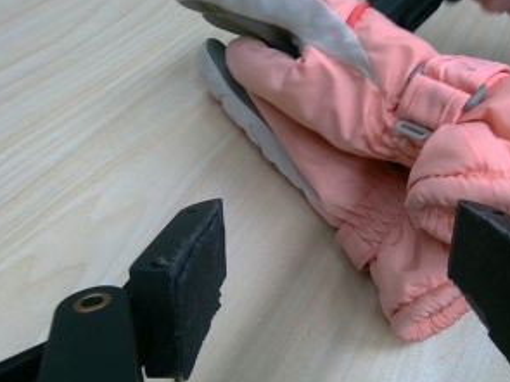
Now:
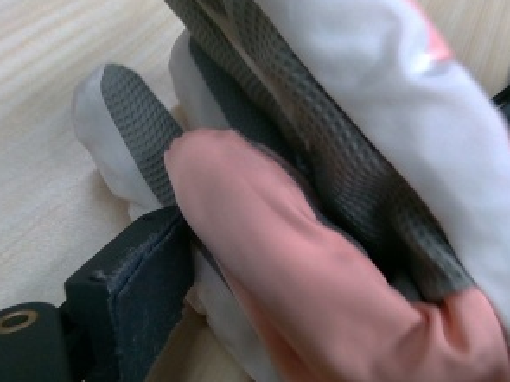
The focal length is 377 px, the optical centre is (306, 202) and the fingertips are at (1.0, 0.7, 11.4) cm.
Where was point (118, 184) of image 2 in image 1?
[216, 89]
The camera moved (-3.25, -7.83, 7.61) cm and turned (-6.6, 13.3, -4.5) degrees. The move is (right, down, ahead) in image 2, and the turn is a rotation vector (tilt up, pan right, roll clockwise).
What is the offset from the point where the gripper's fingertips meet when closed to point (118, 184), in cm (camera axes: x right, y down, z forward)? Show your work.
Same point in image 1: (216, 89)
Lens distortion: small
Without the rotation = (216, 89) rotated by (6.6, -13.3, 4.5) degrees = (122, 16)
Disparity in y = 16 − 184 = -168 px
Pixels from centre = 16 − 202 = -186 px
Depth = (focal length × move down − pixels from centre × move ahead) / disparity = (377 × (-7.83) − (-186) × 7.61) / (-168) = (-2951.91 − (-1415.46)) / (-168) = -1536.45 / (-168) = 9.1 cm
Right of the camera = (x − centre x) × depth / focal length = (118 − 306) × 9.1 / 377 = -4.5 cm
Down from the camera = (y − centre y) × depth / focal length = (184 − 202) × 9.1 / 377 = -0.4 cm
From the fingertips = (right, down, depth) − fingertips = (-4.5, -0.4, 9.1) − (1.0, 0.7, 11.4) = (-5.5, -1.1, -2.3) cm
Would the fingertips close on that exact spot? no
